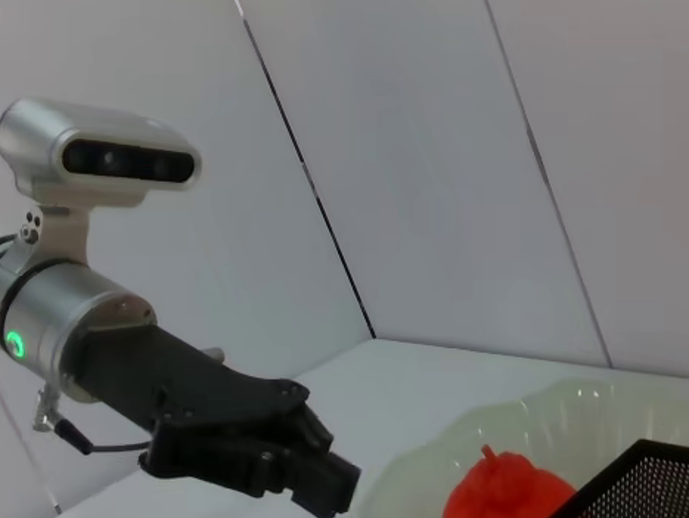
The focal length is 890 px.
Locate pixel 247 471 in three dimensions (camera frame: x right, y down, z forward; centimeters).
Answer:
(-4.5, 9.9, 41.8)

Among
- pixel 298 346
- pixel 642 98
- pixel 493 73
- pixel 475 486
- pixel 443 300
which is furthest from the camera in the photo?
pixel 298 346

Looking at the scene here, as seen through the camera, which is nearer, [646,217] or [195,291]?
[646,217]

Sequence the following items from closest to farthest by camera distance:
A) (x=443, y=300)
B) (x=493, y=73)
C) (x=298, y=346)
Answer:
(x=493, y=73) → (x=443, y=300) → (x=298, y=346)

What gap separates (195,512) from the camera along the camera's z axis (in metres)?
0.80

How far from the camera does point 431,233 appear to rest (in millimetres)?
893

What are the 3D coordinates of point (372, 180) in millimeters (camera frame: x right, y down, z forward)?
(30, -83, 948)

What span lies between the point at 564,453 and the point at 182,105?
59.7cm

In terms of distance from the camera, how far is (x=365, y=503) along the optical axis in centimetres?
57.0

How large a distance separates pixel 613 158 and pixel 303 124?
1.479ft

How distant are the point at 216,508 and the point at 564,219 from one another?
0.39 meters

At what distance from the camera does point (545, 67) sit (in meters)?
0.67

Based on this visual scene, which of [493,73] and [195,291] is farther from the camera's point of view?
[195,291]

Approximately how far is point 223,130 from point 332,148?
12.9 centimetres

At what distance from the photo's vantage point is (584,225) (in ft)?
2.31

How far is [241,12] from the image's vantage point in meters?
1.02

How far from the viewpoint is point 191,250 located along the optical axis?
1.01 metres

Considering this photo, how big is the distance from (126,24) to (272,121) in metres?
0.19

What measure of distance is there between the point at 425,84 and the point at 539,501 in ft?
1.41

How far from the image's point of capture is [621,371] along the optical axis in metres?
0.73

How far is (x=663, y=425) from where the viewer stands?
1.793 ft

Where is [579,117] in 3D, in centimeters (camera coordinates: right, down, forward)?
(17.5, -10.6, 66.2)

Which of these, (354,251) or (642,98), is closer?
(642,98)
